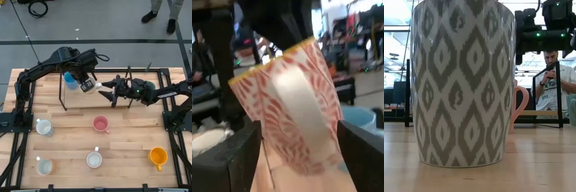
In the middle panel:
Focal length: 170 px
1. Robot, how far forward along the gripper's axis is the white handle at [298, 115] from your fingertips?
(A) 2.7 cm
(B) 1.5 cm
(B) 1.5 cm
